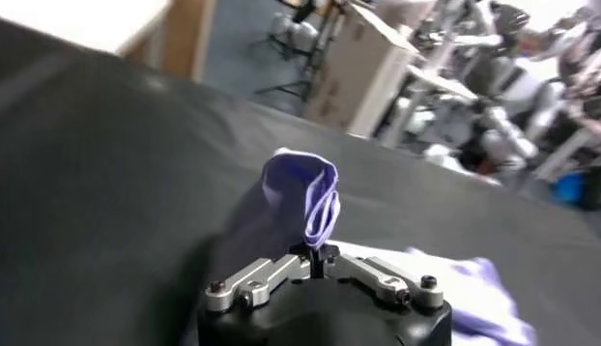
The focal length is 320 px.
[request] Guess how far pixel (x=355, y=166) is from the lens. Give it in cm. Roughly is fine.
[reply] 56cm.
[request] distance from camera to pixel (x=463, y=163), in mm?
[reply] Roughly 2272mm.
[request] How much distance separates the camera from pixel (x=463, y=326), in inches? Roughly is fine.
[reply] Looks like 12in.
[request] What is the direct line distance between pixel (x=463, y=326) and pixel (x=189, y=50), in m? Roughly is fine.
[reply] Just about 1.02m.
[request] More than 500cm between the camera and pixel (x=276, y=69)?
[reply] no
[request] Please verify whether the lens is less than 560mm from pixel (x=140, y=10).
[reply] no
